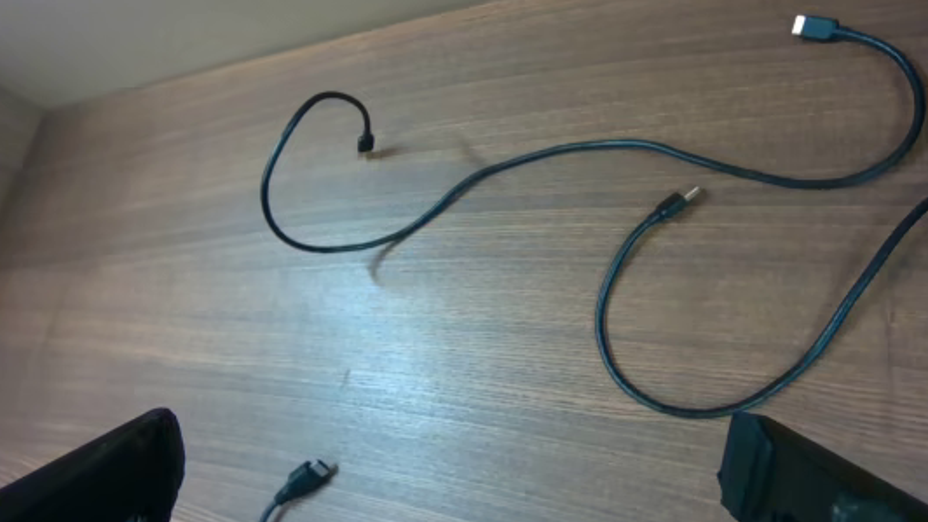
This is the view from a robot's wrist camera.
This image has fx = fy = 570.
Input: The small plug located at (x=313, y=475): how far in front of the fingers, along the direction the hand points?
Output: Around 0.253 m
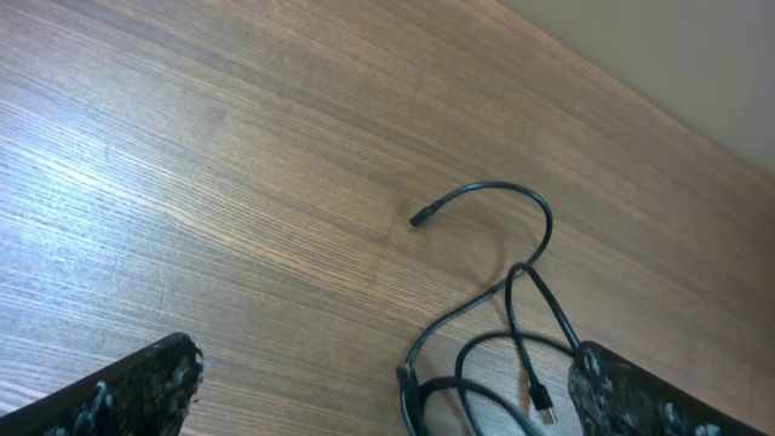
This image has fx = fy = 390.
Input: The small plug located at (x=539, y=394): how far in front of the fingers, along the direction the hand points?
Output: Around 0.176 m
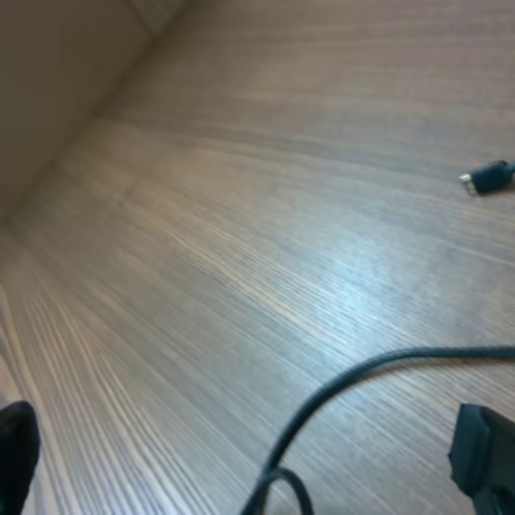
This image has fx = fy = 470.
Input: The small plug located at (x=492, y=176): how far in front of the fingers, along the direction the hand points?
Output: Around 0.219 m
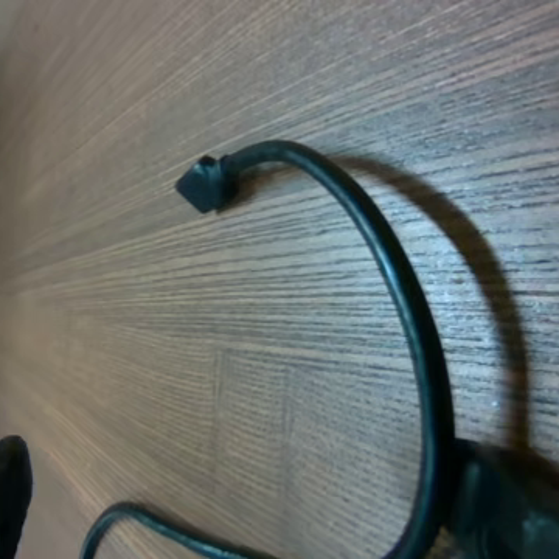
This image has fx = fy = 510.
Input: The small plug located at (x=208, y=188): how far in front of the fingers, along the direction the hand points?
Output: Around 0.094 m
